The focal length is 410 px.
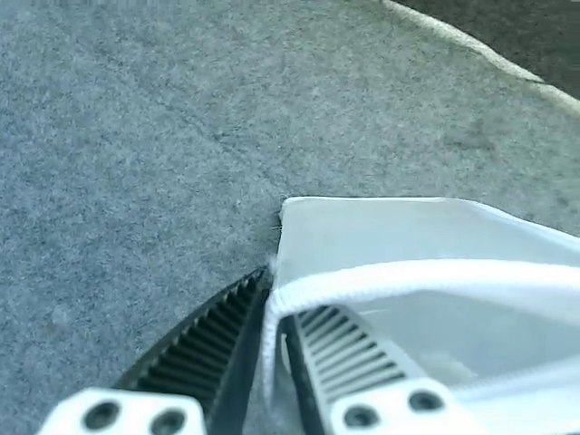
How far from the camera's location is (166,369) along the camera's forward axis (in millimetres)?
90

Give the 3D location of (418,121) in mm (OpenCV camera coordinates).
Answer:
(97, -72, 312)

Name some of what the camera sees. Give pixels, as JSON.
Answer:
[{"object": "pouch", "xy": [408, 236]}]

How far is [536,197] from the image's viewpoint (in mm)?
296

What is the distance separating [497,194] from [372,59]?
0.14 m

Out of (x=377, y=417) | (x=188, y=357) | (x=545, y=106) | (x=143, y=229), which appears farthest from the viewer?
(x=545, y=106)

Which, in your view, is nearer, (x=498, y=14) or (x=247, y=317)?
(x=247, y=317)

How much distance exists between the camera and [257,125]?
310 millimetres

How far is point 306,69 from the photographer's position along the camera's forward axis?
324mm

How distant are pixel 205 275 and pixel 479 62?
0.27m

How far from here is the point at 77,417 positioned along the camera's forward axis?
2.85 inches

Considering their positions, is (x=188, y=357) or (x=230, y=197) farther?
(x=230, y=197)

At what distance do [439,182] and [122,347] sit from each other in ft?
0.80

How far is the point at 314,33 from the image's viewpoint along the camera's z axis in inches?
13.13

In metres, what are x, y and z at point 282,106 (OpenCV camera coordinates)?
(-0.006, -0.084, 0.315)

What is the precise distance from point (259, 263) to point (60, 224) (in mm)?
142

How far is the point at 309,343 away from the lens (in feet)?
0.32

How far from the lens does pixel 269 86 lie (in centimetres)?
32.0
